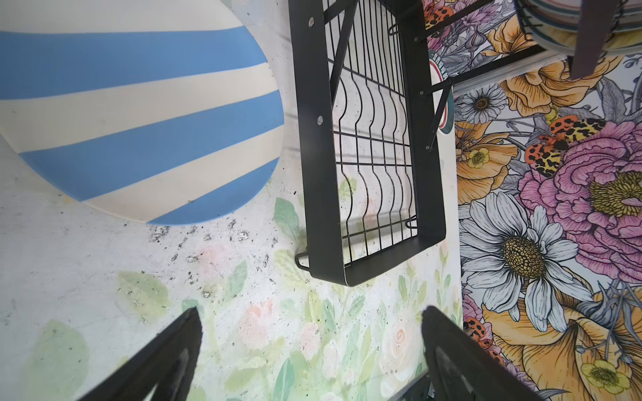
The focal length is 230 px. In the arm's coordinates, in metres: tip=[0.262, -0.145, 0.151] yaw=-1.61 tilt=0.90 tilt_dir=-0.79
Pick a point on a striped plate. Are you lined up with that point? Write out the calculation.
Striped plate: pixel (141, 109)
Where the gripper would land, going straight down: (206, 274)
Offset right in the picture: about -0.057 m
Offset up in the picture: about 0.124 m
Picture right, in the arm's axes = (cos(yaw), sin(yaw)) = (cos(-1.61), sin(-1.61)) = (-0.039, -0.999)
Picture up, in the arm's axes = (-sin(yaw), cos(yaw)) = (0.999, -0.039)
Move = offset right * picture right + offset up * picture up = -0.057 * (-0.039, -0.999) + 0.124 * (0.999, -0.039) = (0.126, 0.052) m
Goal = tip + move = (0.262, -0.145) + (0.126, 0.052) = (0.388, -0.093) m
Length of the move = sqrt(0.126^2 + 0.052^2) = 0.136 m
Lined up (within 0.02 m)? 0.136 >= 0.02, so no
